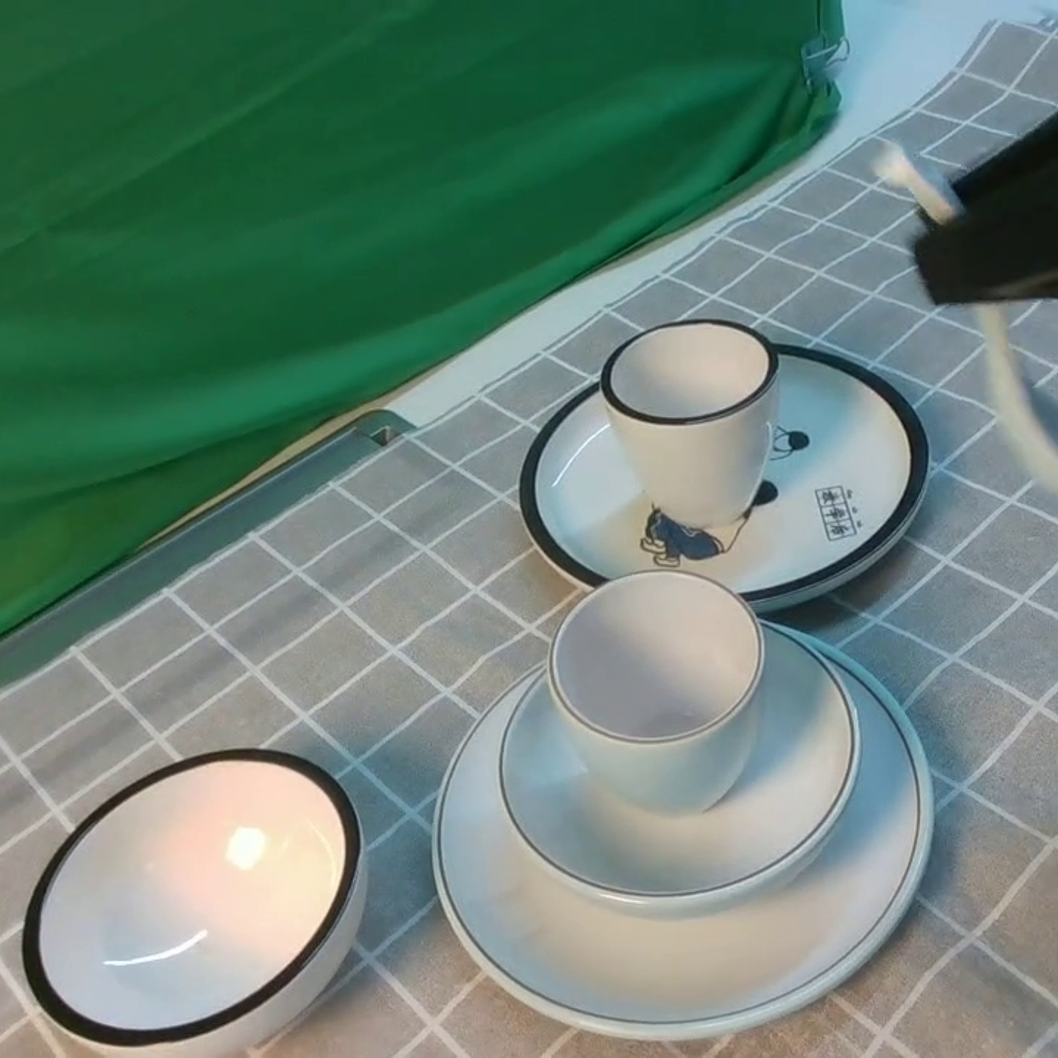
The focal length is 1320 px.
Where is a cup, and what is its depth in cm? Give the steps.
Position in the image: (691, 394)
Edges: (689, 321), (689, 526)
Size in the image = 526 − 321 = 205 px
Actual size ≈ 9.1 cm
Depth = focal length × actual size / size in the image = 1320 × 9.1 / 205 = 58.6 cm
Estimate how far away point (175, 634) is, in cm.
60.5
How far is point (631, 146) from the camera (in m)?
0.78
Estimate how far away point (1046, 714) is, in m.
0.51
